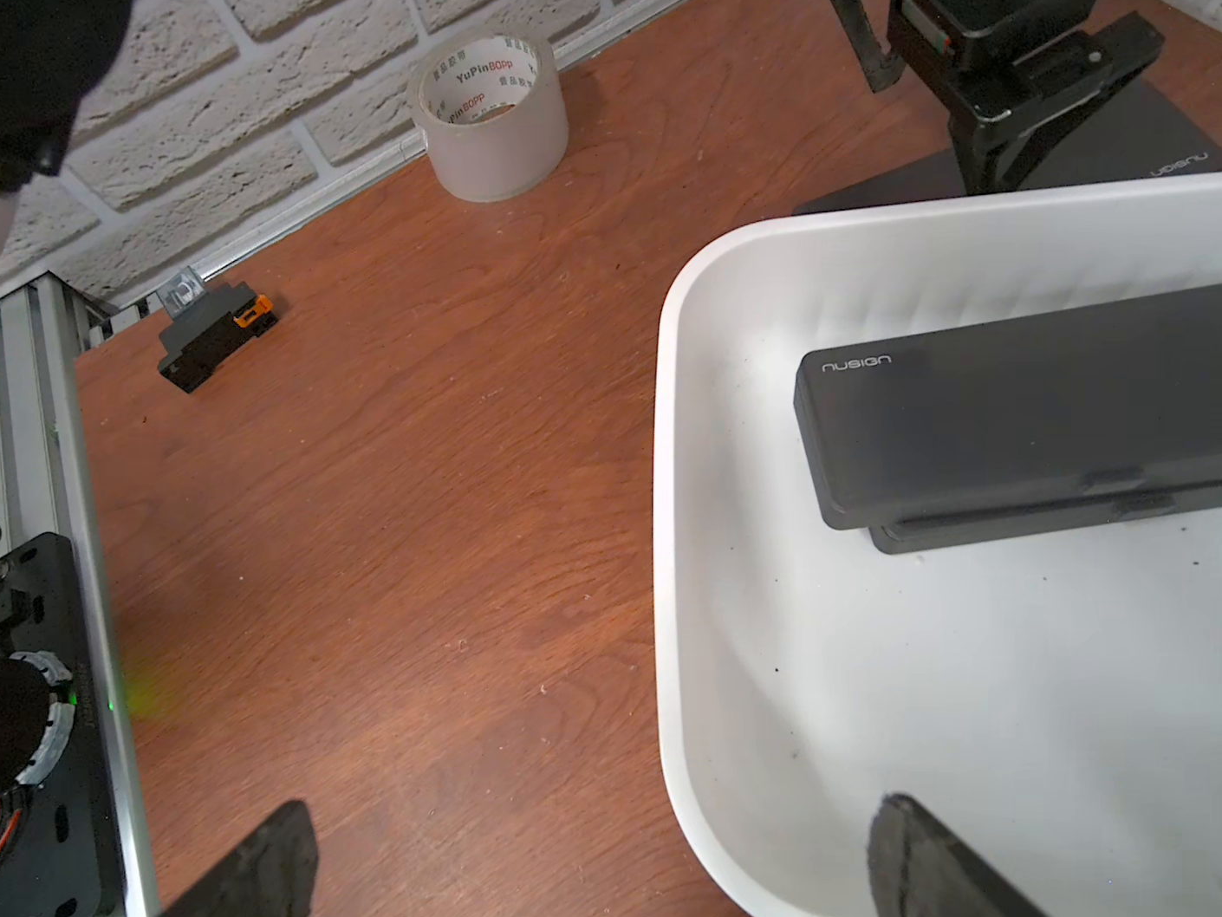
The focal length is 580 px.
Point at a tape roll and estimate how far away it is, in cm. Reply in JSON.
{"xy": [474, 136], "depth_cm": 35.8}
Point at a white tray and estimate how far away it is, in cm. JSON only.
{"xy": [1161, 703], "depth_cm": 22.2}
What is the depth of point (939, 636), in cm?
24.4
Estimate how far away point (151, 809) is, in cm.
28.0
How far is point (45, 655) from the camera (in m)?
0.300
